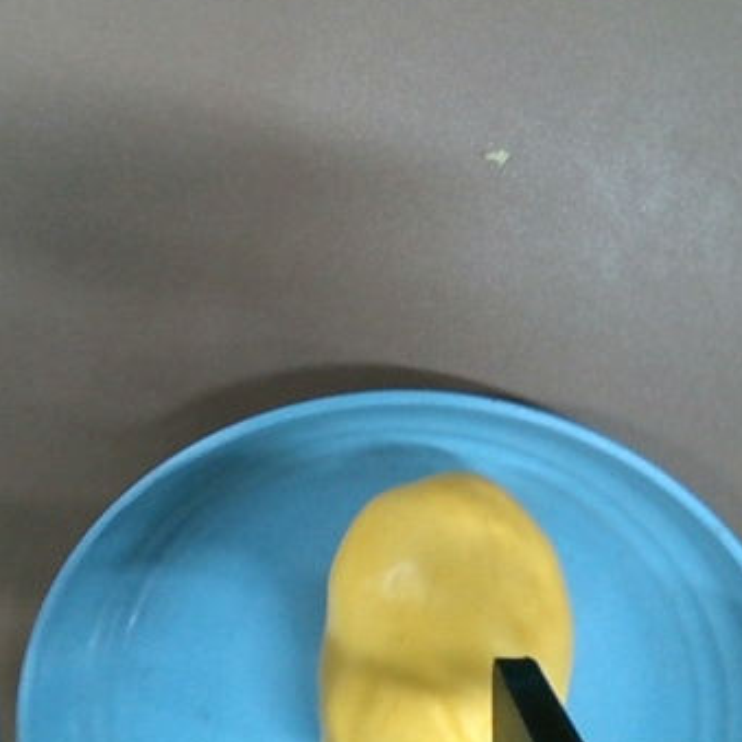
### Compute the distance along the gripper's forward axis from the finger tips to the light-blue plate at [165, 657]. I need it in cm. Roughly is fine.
6 centimetres

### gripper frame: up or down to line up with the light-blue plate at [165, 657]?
down

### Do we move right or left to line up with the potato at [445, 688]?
right

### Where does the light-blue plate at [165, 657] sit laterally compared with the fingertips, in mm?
left: 25 millimetres

